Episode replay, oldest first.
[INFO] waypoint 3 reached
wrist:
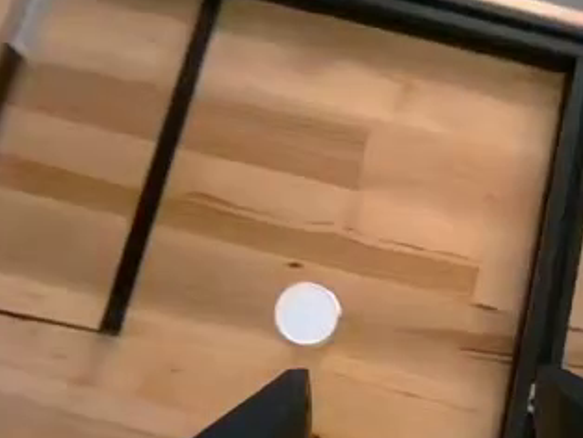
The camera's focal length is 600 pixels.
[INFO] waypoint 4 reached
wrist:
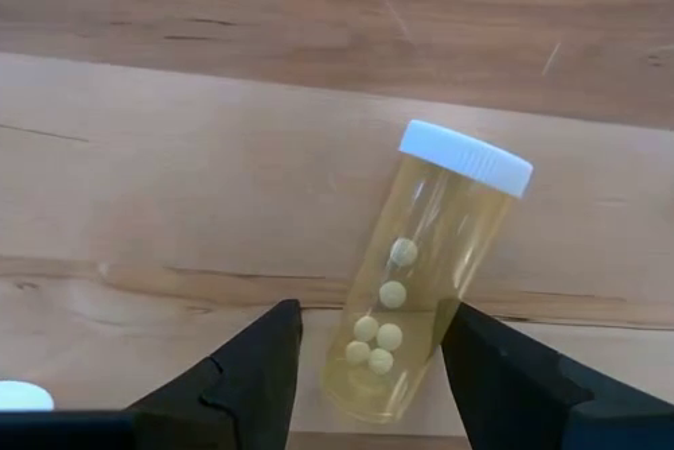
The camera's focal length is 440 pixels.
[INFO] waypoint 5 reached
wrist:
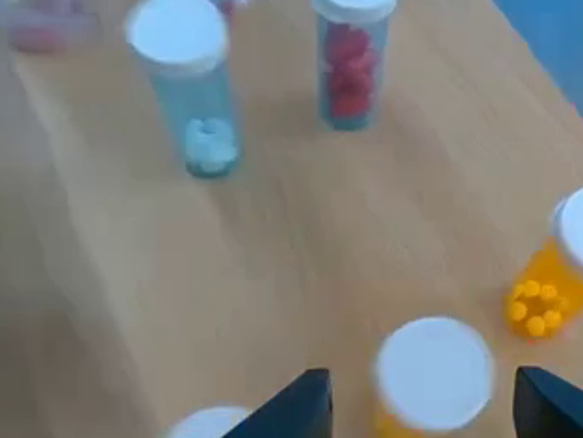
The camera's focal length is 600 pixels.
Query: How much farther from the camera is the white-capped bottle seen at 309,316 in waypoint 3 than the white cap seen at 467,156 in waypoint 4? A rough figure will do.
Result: 0.22m.
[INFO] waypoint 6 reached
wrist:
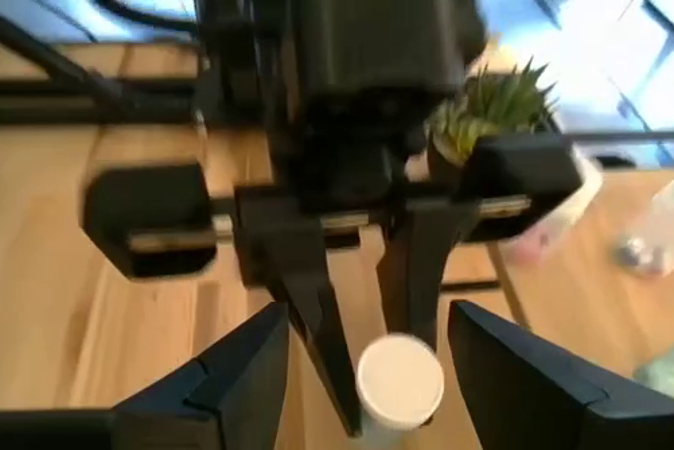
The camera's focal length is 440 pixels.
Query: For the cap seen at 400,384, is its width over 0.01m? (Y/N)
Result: Y.
